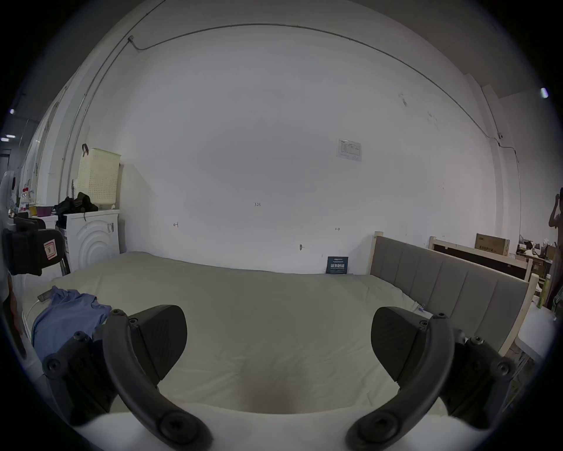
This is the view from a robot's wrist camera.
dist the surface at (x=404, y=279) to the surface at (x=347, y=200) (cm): 70.3
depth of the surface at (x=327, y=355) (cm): 40.6
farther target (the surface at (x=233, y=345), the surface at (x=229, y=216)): surface at (x=229, y=216)
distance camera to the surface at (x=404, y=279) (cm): 76.3
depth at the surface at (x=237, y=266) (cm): 119.3
